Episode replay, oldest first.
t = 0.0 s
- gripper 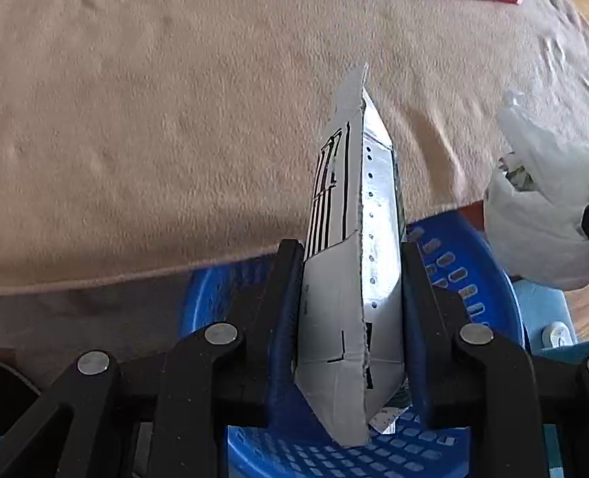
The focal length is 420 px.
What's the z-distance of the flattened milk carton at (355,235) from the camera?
~9.7cm.

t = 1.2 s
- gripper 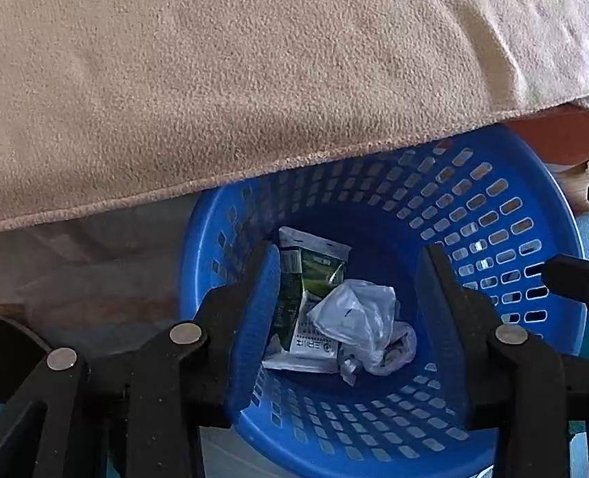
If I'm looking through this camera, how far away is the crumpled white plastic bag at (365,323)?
~40.2cm.

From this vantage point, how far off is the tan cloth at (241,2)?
~18.3cm.

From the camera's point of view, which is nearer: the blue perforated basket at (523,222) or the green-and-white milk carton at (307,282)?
The blue perforated basket.

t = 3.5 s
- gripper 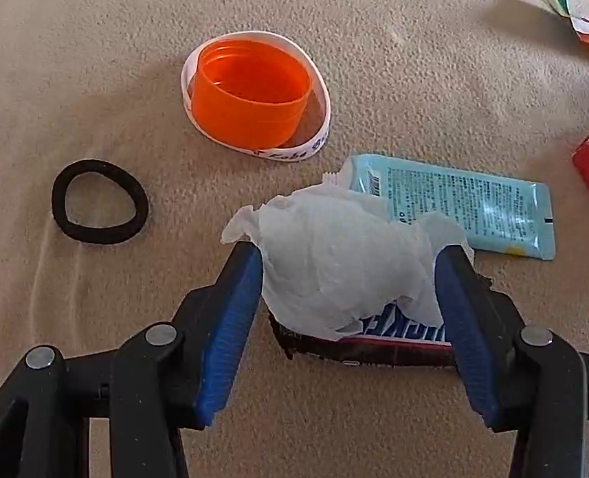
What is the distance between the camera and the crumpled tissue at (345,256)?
~11.8cm.

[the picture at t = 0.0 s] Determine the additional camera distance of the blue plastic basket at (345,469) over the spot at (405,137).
~5.2cm.

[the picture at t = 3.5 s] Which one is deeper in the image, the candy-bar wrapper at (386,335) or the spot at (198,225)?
The spot at (198,225).

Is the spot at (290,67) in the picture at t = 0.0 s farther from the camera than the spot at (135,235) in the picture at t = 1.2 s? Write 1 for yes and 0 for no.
0

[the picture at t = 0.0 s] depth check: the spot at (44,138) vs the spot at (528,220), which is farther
The spot at (44,138).

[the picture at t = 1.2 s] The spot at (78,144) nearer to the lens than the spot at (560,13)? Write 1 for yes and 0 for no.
1

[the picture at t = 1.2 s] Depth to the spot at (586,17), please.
~21.5cm.

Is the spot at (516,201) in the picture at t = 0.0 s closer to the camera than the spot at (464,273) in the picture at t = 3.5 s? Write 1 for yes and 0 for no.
0

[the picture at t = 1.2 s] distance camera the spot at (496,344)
~7.2cm.

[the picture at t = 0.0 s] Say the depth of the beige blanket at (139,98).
~23.5cm.

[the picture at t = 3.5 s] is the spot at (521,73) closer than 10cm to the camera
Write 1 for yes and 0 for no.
0

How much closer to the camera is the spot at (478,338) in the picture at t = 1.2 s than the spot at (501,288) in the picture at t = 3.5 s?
8.1cm.

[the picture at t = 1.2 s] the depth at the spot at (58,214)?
~16.9cm.

